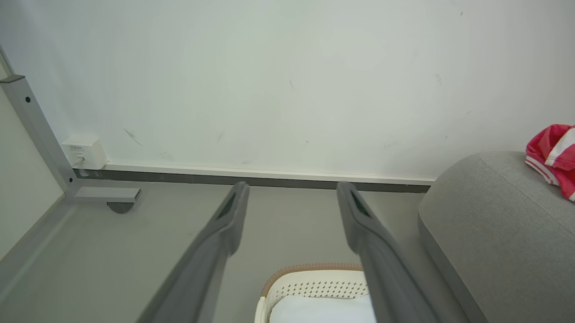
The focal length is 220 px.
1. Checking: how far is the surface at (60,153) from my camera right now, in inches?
roughly 22 inches
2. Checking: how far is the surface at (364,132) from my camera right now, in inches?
roughly 29 inches
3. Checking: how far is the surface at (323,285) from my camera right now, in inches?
roughly 18 inches
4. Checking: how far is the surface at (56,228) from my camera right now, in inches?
roughly 23 inches
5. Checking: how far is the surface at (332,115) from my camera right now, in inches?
roughly 27 inches
